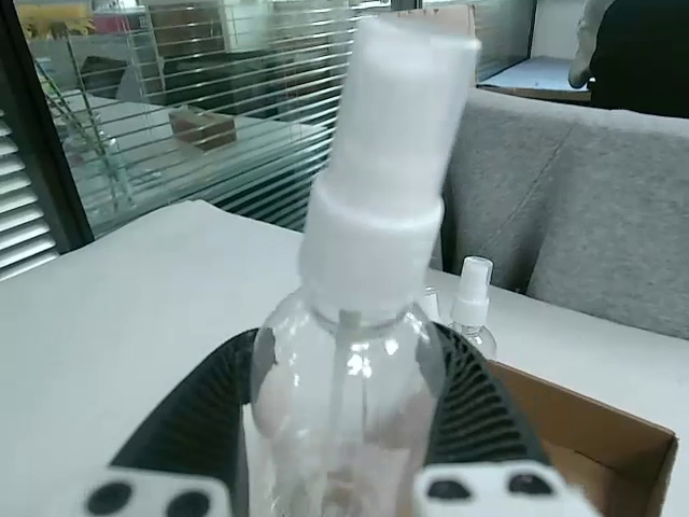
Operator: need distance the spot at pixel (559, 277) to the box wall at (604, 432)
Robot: 204 mm
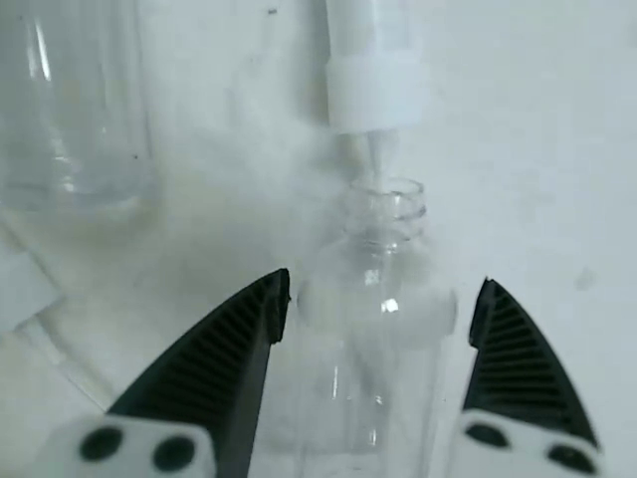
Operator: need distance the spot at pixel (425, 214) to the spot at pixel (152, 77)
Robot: 88 mm
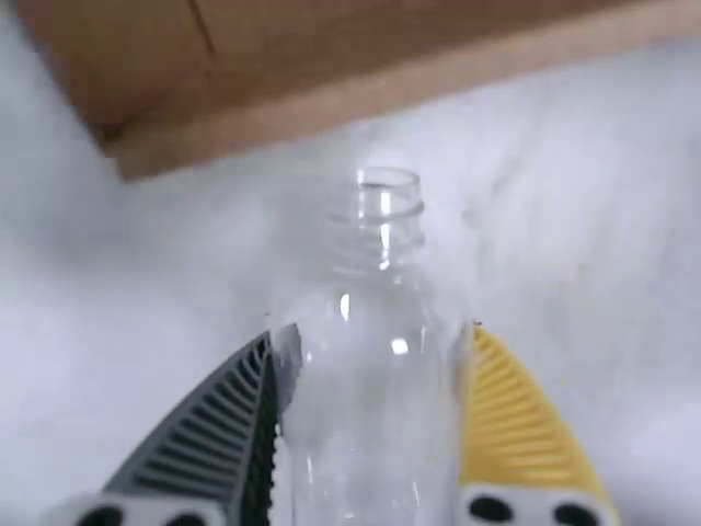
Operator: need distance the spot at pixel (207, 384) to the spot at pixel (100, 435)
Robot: 85 mm
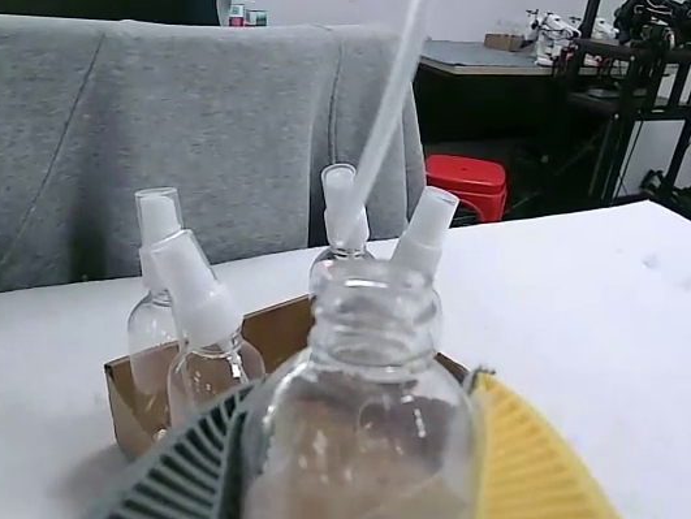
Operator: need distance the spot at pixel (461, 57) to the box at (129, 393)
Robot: 1921 mm
